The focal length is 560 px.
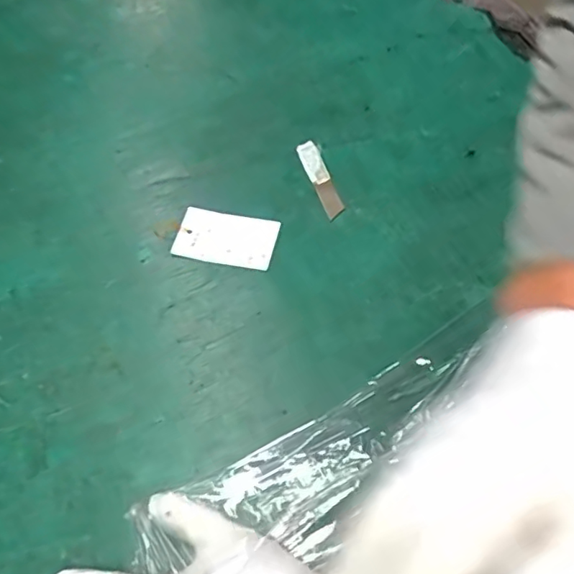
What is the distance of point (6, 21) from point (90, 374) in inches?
18.73

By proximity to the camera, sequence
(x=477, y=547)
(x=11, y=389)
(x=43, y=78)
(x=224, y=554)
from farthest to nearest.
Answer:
(x=43, y=78)
(x=11, y=389)
(x=224, y=554)
(x=477, y=547)

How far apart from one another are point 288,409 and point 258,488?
0.205 ft

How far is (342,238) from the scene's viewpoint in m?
0.507

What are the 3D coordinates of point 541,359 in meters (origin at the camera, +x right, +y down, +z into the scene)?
(0.104, 0.029, 0.232)

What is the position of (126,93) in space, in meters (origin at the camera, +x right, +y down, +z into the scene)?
(-0.178, -0.213, 0.608)

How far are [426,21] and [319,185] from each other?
27.6cm

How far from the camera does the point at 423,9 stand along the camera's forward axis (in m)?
0.655

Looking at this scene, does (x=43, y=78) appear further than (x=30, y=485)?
Yes

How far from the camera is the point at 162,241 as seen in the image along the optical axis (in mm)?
509

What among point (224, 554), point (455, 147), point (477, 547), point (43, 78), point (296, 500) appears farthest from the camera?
point (43, 78)

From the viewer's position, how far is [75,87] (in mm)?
605

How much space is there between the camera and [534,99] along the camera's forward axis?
31.7 centimetres

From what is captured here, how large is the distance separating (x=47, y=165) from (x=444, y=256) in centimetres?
39.4

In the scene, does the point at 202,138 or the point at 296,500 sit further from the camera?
the point at 202,138

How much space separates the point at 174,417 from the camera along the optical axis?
0.424 metres

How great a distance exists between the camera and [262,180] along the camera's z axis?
54.2 cm

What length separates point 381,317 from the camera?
0.468 m

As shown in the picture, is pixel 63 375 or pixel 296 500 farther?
pixel 63 375

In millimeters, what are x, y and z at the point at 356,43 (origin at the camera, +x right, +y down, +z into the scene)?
(80, -280, 635)

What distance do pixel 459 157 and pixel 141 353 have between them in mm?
352

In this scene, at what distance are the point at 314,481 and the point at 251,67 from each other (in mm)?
456

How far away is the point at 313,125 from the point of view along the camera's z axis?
1.895 feet
